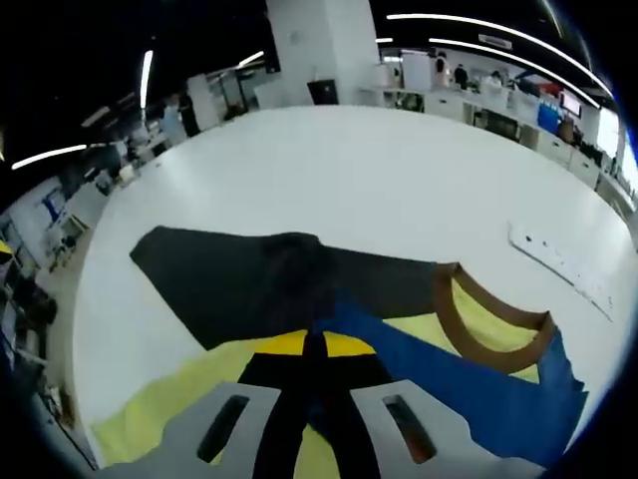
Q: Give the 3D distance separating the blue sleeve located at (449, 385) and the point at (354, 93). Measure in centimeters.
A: 276.2
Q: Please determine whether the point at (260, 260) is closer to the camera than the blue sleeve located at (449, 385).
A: no
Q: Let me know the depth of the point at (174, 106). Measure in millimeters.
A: 3596
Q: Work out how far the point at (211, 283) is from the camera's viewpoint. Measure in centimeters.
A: 20.2
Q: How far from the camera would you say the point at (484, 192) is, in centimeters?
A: 24.4
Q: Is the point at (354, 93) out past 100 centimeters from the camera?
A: yes
